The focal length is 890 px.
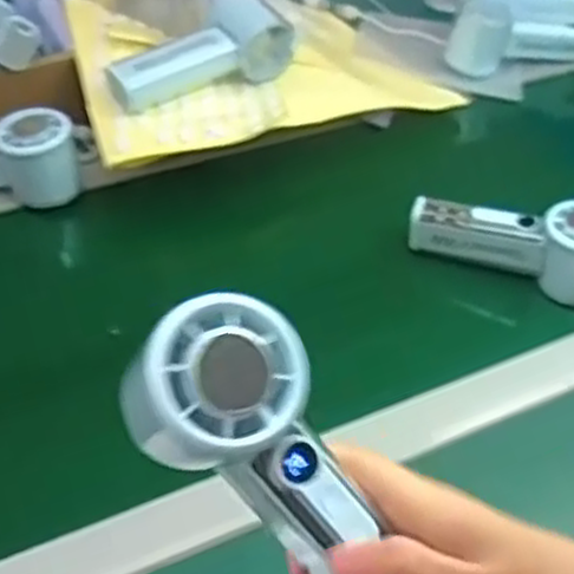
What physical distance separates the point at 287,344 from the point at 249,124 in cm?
40.9

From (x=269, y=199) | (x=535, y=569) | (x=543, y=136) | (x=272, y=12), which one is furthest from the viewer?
(x=543, y=136)

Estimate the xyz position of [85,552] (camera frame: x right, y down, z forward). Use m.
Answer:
(-0.131, 0.173, 0.584)

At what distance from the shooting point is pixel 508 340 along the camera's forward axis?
77.4 cm

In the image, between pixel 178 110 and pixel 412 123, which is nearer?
pixel 178 110

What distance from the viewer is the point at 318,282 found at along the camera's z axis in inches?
35.20

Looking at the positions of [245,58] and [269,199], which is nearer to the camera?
[245,58]

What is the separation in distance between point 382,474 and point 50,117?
475 mm

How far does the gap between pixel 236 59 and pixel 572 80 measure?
43.4cm

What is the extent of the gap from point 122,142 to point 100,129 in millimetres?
32

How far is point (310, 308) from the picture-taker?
2.950 ft

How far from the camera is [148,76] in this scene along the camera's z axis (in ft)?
2.316

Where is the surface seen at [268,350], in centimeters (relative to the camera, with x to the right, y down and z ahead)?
(-0.6, 2.3, 31.9)

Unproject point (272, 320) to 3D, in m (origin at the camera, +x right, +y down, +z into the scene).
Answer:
(-0.005, 0.012, 0.322)

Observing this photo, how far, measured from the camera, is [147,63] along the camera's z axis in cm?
71.7

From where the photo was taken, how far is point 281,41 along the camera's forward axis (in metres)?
0.754

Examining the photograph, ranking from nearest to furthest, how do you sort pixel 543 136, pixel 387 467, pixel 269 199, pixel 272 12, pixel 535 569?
pixel 535 569, pixel 387 467, pixel 272 12, pixel 269 199, pixel 543 136

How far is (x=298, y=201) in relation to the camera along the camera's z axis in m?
0.860

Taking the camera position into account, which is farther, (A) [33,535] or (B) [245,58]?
(A) [33,535]

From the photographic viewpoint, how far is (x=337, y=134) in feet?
2.769

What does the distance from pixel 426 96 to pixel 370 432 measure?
0.323 m

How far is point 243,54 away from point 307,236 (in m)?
0.202

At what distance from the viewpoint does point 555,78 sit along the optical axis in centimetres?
96.2
